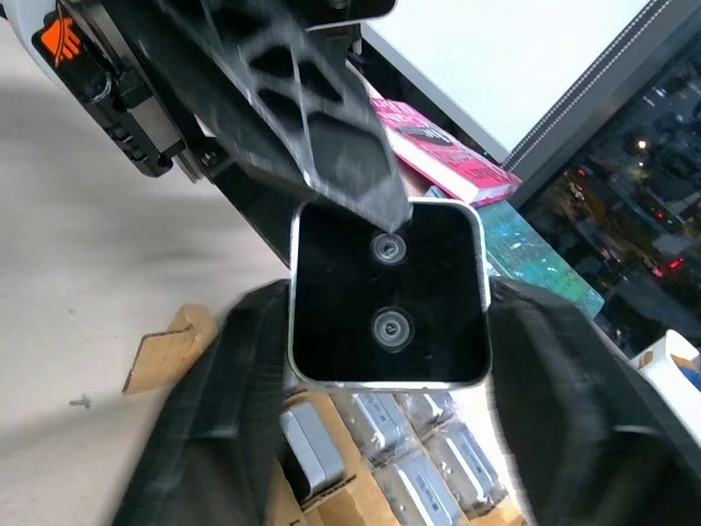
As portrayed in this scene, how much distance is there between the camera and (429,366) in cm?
9.3

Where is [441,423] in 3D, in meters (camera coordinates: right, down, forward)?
(0.057, 0.096, 0.252)

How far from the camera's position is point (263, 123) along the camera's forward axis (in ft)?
0.233

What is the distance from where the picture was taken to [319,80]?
73 mm

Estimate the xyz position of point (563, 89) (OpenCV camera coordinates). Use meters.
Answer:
(0.365, -0.286, 0.716)

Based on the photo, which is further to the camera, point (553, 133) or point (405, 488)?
point (553, 133)

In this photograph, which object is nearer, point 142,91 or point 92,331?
point 142,91

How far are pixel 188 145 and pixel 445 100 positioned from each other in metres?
0.771

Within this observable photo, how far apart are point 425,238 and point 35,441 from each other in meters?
0.179

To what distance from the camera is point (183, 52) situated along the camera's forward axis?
71 mm

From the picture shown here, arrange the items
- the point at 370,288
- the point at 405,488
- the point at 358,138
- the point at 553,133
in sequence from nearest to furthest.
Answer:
the point at 358,138, the point at 370,288, the point at 405,488, the point at 553,133

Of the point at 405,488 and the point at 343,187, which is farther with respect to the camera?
the point at 405,488

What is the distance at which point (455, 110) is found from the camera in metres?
0.809

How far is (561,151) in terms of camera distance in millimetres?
753

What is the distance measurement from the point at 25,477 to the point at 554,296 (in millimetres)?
196

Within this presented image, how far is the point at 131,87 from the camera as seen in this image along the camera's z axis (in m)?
0.107

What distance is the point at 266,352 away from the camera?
0.078 meters

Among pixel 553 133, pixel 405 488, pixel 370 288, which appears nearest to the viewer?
pixel 370 288

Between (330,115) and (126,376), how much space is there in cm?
19.3

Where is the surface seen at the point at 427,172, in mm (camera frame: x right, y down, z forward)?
(100, -106, 523)

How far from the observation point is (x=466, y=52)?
789 mm

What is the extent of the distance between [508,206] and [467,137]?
26.2 cm

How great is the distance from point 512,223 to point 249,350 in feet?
1.851
